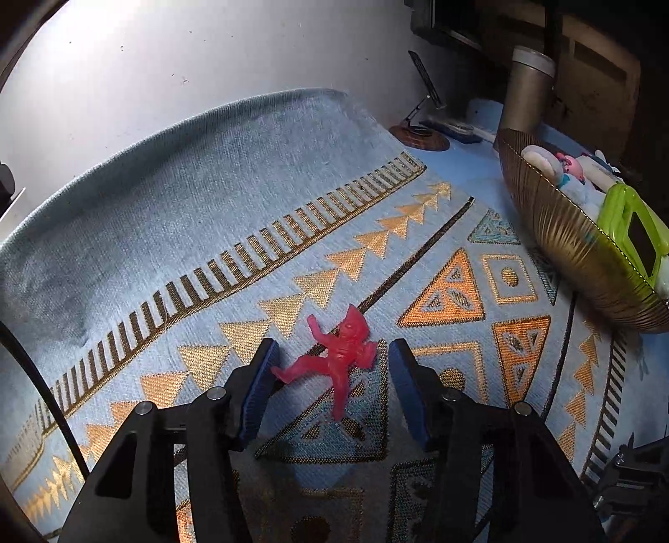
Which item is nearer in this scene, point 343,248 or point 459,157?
point 343,248

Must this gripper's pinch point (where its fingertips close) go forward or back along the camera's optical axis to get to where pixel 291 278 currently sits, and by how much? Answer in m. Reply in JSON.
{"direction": "forward", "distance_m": 0.024}

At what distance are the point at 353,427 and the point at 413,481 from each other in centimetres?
4.0

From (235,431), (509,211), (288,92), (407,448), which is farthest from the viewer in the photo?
(509,211)

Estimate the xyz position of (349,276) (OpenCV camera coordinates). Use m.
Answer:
(0.011, -0.001, 0.157)

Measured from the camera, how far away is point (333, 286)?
152mm

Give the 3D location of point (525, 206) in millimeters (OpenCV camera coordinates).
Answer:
(142, -53, 143)

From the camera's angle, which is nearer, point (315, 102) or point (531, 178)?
point (531, 178)

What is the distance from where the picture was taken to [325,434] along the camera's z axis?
0.328 ft

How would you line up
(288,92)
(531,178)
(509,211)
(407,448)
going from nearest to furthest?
(407,448) → (531,178) → (288,92) → (509,211)

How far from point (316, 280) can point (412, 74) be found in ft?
1.182

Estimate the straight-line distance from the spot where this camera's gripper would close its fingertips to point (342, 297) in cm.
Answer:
3.0

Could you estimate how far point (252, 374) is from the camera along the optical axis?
8.9cm

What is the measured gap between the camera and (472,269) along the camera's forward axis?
161 millimetres

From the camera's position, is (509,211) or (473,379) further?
(509,211)

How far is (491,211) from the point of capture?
20.6cm

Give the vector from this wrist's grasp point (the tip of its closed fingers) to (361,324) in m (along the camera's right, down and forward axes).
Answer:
(0.016, -0.010, 0.004)

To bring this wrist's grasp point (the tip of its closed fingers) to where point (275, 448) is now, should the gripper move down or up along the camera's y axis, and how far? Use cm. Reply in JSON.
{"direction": "down", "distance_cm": 4.2}

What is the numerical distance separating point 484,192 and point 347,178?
0.151 metres

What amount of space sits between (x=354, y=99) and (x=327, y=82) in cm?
3.6

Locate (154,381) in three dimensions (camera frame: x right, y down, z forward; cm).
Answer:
(-8.5, 5.0, 9.4)

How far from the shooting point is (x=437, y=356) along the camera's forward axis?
0.123 metres

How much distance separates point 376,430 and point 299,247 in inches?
4.77

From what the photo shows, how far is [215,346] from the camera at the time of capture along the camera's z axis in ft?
0.381

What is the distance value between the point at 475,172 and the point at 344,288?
24.2 cm

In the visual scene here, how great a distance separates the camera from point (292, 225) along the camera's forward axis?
17.6 cm

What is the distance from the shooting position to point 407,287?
152 mm
